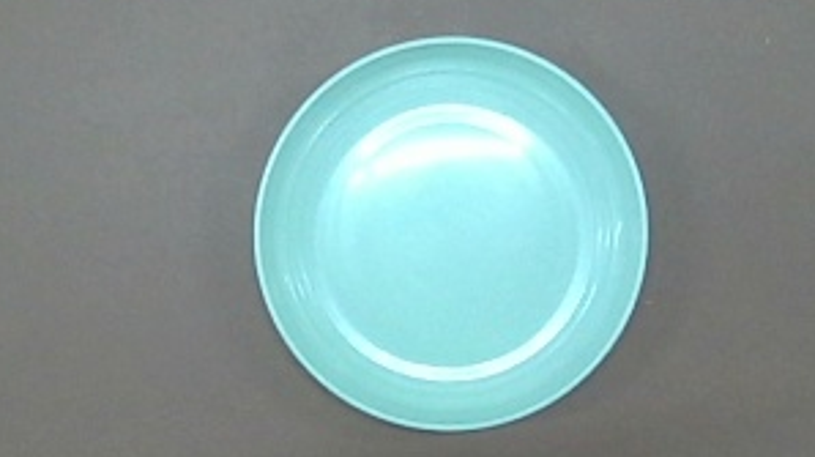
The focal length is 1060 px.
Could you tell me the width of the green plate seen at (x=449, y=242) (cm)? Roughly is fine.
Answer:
20 centimetres
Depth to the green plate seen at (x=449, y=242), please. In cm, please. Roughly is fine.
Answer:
55 centimetres
